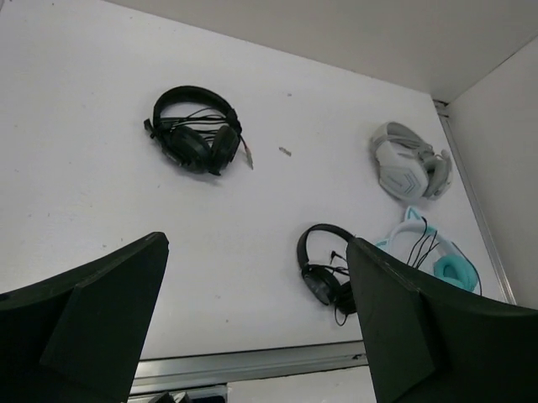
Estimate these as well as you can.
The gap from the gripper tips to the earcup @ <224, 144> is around 44.1 centimeters.
